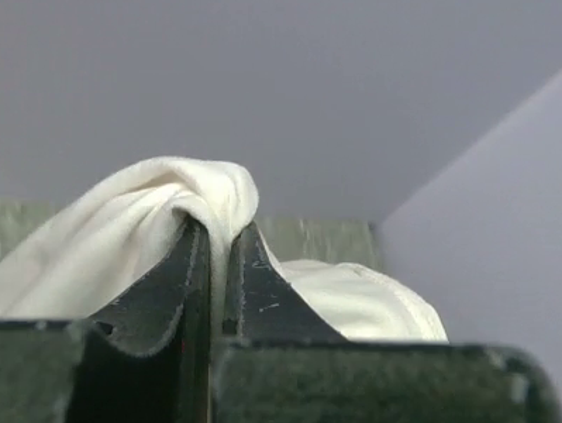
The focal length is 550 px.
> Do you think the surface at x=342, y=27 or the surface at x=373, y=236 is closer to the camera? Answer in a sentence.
The nearer one is the surface at x=342, y=27.
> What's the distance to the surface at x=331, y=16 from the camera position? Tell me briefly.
Around 600 mm.
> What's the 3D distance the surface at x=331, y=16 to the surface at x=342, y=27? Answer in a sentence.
That's roughly 25 mm.
